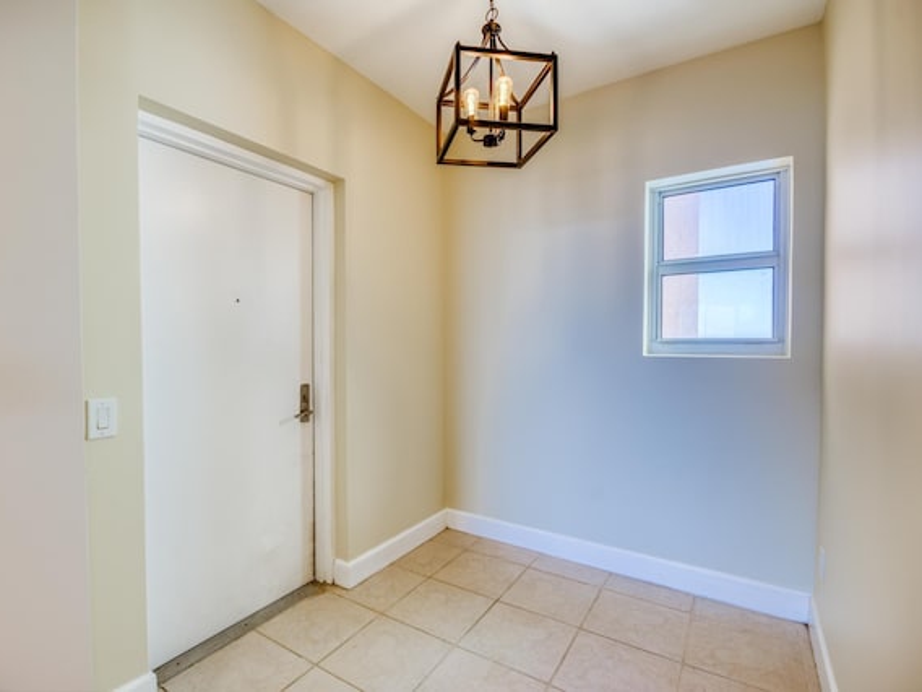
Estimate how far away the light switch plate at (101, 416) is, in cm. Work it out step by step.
Opposite edges: (101, 397), (101, 439)
Physical span ≈ 13.8 cm
Span in pixels = 439 − 397 = 42 px
Focal length ≈ 430 px
Depth = focal length × physical span / span in pixels = 430 × 13.8 / 42 = 141.3 cm
